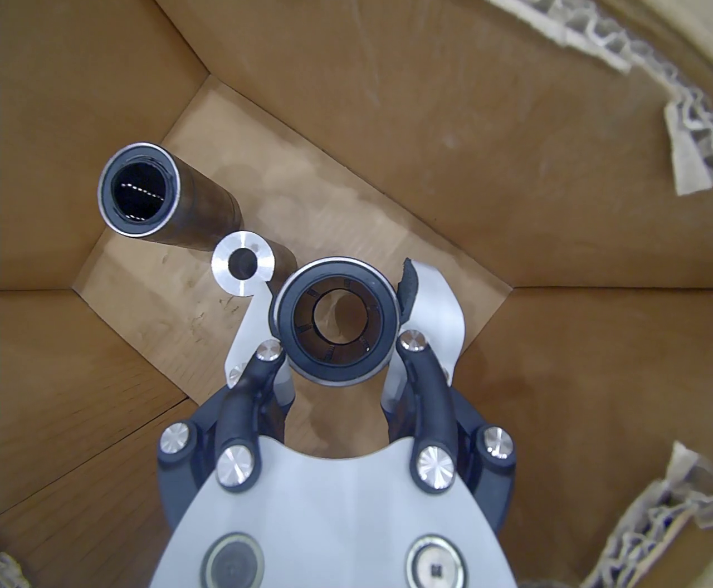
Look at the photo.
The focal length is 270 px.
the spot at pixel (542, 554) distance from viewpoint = 0.06 meters
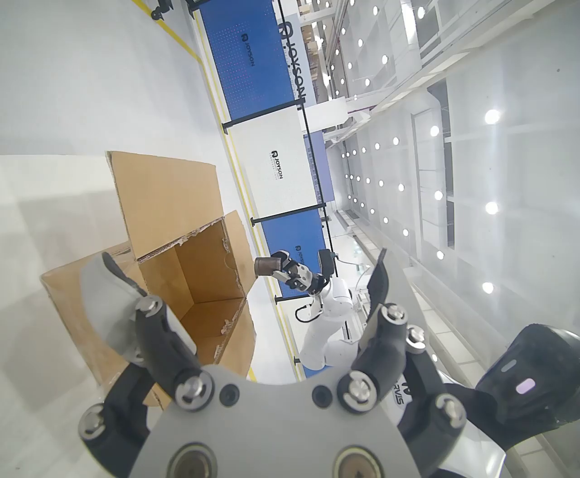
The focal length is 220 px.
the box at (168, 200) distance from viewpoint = 0.30 meters
